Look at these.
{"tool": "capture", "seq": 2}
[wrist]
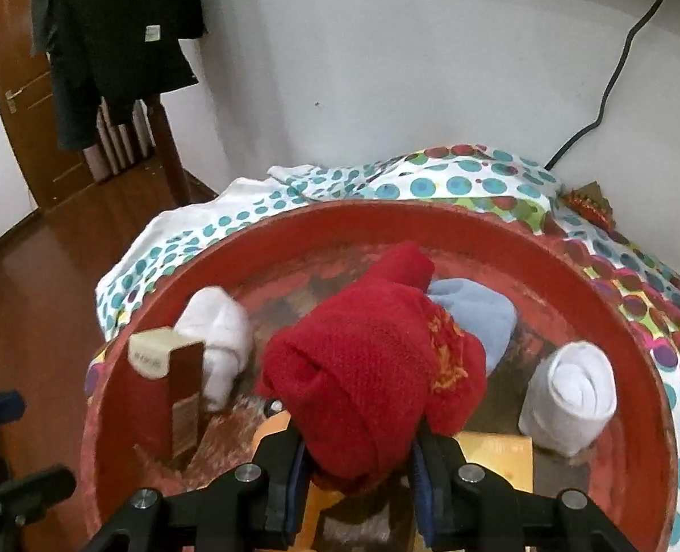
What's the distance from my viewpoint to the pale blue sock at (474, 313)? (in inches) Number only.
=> 6.9
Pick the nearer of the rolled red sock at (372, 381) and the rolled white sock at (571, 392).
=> rolled red sock
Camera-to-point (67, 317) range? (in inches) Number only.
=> 44.7
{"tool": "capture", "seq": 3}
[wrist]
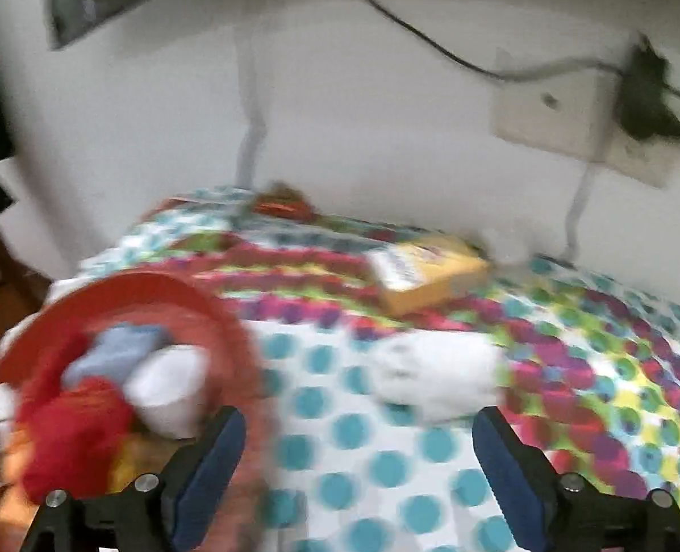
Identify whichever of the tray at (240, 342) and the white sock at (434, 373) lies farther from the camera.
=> tray
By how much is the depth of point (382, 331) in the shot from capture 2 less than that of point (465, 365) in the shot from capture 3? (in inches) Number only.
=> 3.2
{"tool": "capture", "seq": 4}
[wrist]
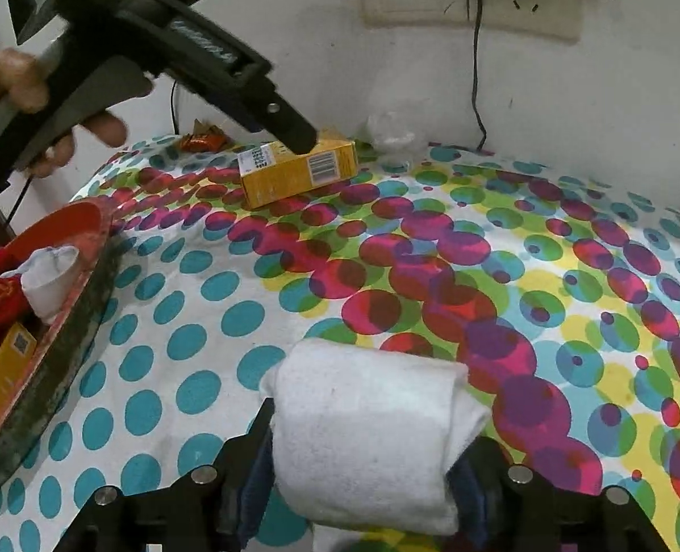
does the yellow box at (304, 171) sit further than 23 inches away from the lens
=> no
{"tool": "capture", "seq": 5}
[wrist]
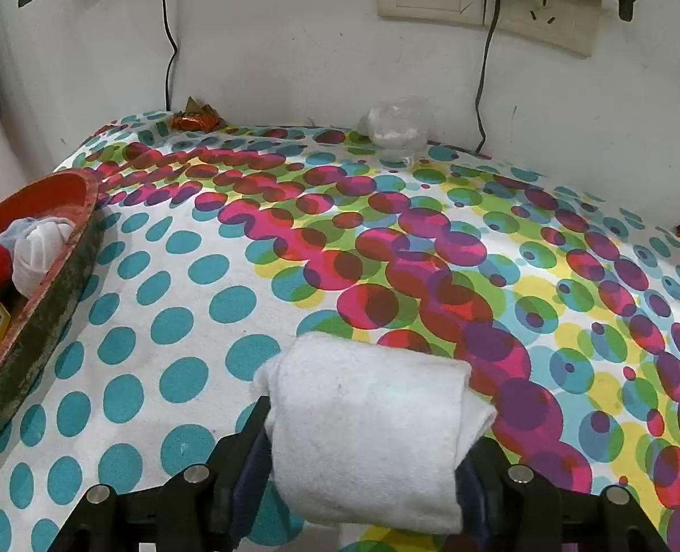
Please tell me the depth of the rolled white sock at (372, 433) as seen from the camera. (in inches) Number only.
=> 3.0
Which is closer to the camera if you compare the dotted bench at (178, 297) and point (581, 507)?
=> point (581, 507)
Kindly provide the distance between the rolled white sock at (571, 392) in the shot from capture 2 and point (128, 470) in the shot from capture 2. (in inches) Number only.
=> 9.1
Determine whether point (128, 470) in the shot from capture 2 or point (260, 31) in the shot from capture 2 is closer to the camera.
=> point (128, 470) in the shot from capture 2
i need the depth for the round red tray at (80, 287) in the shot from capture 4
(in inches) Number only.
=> 6.6
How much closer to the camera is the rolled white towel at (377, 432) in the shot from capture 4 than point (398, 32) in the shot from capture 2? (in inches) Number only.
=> 12.6
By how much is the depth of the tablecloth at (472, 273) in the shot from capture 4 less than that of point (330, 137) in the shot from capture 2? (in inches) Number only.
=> 18.4
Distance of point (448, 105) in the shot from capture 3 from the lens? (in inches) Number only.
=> 10.6
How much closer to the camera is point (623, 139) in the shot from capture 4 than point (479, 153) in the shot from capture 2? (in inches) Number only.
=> 6.2
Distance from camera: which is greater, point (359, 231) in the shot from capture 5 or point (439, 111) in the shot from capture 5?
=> point (439, 111) in the shot from capture 5
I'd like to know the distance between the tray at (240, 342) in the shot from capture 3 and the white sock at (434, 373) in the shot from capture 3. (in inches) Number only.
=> 4.8
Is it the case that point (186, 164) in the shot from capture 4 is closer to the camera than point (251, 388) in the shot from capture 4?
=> no
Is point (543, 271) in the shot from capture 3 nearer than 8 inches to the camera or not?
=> no
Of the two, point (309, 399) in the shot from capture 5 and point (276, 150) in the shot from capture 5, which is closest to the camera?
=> point (309, 399) in the shot from capture 5
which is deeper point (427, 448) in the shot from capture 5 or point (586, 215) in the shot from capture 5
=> point (586, 215) in the shot from capture 5
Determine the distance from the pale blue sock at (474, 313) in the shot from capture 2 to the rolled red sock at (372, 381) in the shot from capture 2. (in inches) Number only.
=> 4.4
